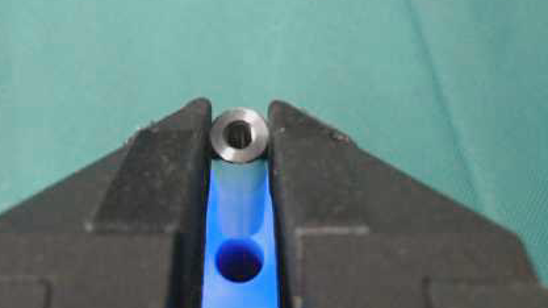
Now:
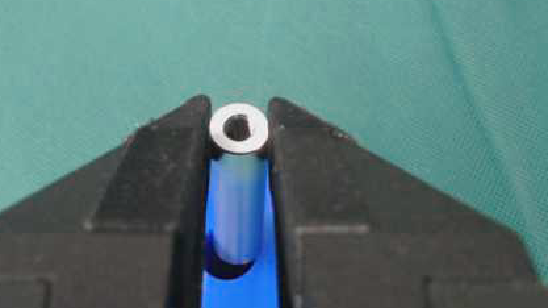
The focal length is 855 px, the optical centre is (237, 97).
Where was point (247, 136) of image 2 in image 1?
moved
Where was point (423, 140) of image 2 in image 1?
[410, 165]
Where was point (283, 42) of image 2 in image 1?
[291, 72]
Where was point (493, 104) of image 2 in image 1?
[472, 136]
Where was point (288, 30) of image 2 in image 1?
[296, 61]
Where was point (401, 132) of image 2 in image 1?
[391, 157]
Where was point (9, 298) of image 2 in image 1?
on the gripper
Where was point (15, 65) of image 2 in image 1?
[53, 81]
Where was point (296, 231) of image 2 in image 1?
on the gripper
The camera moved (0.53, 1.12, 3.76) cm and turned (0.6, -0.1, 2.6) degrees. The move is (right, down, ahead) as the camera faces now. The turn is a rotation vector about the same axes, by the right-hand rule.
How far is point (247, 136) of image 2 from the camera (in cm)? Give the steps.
Match in image 1: it moved, so can't triangulate
Depth by eye ≈ 14.6 cm
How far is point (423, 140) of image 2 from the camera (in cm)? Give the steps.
Match in image 1: (410, 165)
Lens distortion: small
With the camera's turn undone = (410, 165) rotated by (-0.6, 0.1, -2.6) degrees = (415, 166)
Disparity in y = 166 - 140 = 26 px
Pixels from centre = 166 - 97 = 69 px
Depth = (focal length · move down - pixels from centre · move ahead) / disparity = (855 · 1.12 - 69 · 3.76) / 26 = (957.6 - 259.44) / 26 = 698.16 / 26 = 26.9 cm
